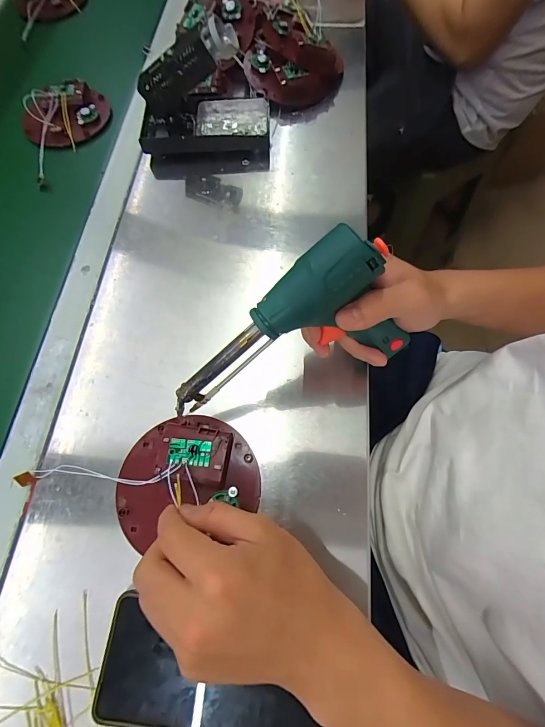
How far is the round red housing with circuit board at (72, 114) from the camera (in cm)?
47.8
